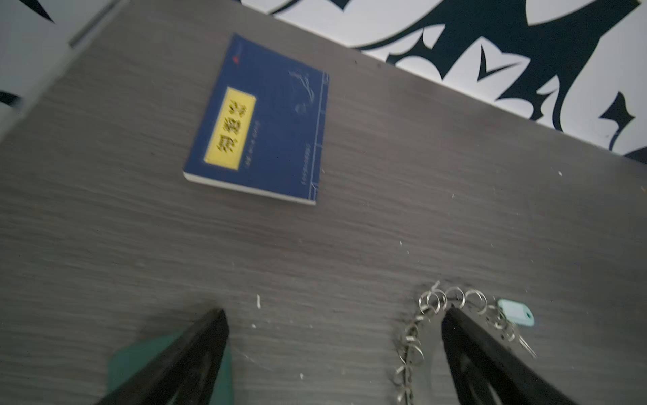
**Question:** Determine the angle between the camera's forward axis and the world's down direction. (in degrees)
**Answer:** 26°

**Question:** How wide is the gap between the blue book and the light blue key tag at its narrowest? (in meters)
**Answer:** 0.244 meters

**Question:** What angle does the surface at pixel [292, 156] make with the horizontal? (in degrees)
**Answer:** 4°

